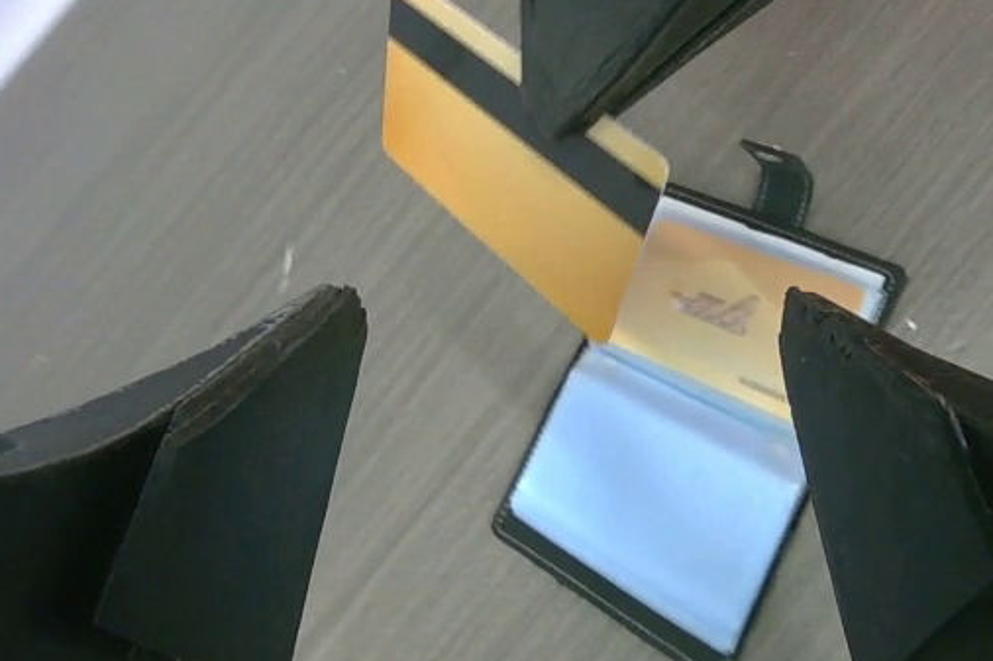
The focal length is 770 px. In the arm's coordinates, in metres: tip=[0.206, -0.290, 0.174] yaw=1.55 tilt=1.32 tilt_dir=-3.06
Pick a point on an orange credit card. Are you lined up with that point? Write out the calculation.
Orange credit card: pixel (560, 208)
Where the gripper would land if it went straight down: (612, 343)
Gap right in the picture ≈ -0.002 m
Gap up in the picture ≈ 0.023 m
Picture right, in the arm's axes = (cos(yaw), sin(yaw)) = (cos(1.55), sin(1.55)) = (0.021, 1.000)
Picture up, in the arm's axes = (-sin(yaw), cos(yaw)) = (-1.000, 0.021)
Move = gap right × picture right + gap up × picture up = -0.002 × (0.021, 1.000) + 0.023 × (-1.000, 0.021) = (-0.023, -0.002) m
New position = tip + move = (0.206, -0.290) + (-0.023, -0.002) = (0.183, -0.292) m
Distance to move = √((-0.023)² + (-0.002)²) = 0.023 m
Lined up (within 0.02 m)? 0.023 ≥ 0.02, so no
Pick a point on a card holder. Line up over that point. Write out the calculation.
Card holder: pixel (656, 497)
Where the gripper would land if it went straight down: (612, 343)
Gap right in the picture ≈ -0.028 m (measured in the arm's xy plane; from this camera angle, the point appears right of the landing spot)
Gap up in the picture ≈ -0.023 m
Picture right, in the arm's axes = (cos(yaw), sin(yaw)) = (cos(1.55), sin(1.55)) = (0.021, 1.000)
Picture up, in the arm's axes = (-sin(yaw), cos(yaw)) = (-1.000, 0.021)
Move = gap right × picture right + gap up × picture up = -0.028 × (0.021, 1.000) + (-0.023) × (-1.000, 0.021) = (0.022, -0.028) m
New position = tip + move = (0.206, -0.290) + (0.022, -0.028) = (0.228, -0.318) m
Distance to move = √(0.022² + (-0.028)²) = 0.036 m
Lined up before the move (within 0.02 m)? 0.036 ≥ 0.02, so no
